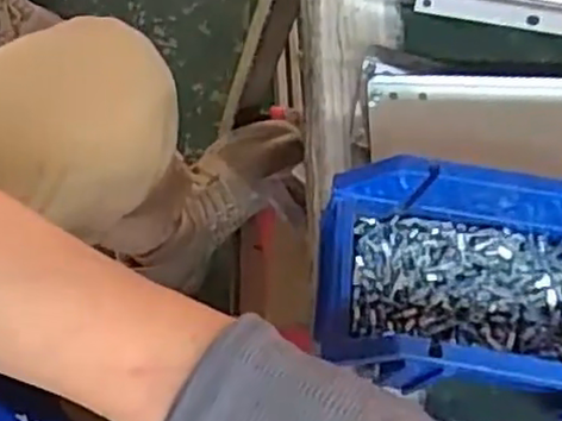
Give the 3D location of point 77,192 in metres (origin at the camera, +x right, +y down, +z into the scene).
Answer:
(-0.126, -0.011, 0.472)

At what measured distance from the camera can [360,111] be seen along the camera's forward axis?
496 mm

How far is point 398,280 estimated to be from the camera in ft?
1.429

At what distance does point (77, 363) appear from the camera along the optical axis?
12.30 inches

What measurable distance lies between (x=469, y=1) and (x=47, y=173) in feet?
0.937

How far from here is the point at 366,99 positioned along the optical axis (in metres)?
0.490

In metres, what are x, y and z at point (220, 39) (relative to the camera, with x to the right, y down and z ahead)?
(-0.112, -0.306, 1.392)

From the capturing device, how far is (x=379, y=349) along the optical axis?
370mm

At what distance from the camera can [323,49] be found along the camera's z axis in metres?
0.500

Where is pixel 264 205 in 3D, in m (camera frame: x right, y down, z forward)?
(-0.021, -0.007, 0.818)

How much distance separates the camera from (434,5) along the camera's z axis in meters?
0.509

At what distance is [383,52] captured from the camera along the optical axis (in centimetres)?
49.1

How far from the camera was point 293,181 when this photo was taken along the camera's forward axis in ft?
2.505

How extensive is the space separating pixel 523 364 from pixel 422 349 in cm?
4.4

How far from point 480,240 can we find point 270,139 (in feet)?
1.419
